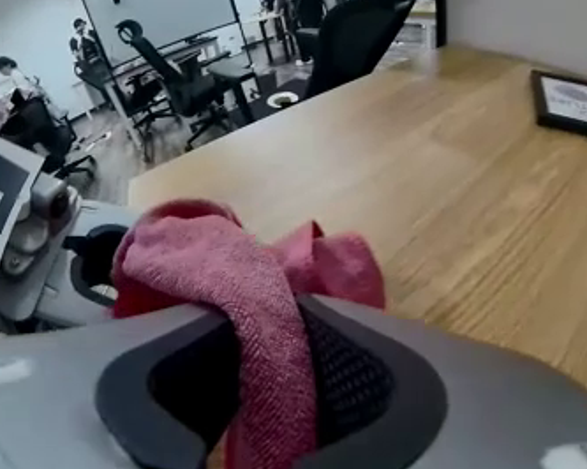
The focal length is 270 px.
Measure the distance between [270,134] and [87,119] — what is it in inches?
217.06

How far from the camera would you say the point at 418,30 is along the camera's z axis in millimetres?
3138

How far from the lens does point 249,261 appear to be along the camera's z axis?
10.7 centimetres

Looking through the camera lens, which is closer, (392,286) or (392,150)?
(392,286)

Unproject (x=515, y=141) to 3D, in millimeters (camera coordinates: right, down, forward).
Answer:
(266, -95, 252)

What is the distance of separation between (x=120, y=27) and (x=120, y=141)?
1763 mm

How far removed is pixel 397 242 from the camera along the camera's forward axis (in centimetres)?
21.4

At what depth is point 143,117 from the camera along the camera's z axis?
8.609ft

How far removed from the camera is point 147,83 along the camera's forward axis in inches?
91.48

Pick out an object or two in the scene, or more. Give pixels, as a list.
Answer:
- cloth [251,288]

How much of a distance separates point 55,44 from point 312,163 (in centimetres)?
558.2

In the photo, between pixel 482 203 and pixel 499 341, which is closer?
pixel 499 341

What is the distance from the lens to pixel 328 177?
11.20 inches

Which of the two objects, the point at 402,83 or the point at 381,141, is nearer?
the point at 381,141

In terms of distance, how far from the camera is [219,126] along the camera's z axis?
7.001ft

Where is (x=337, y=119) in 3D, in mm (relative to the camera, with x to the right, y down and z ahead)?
(68, -170, 368)

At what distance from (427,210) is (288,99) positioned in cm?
116.1

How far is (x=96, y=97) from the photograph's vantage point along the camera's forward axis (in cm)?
365.5
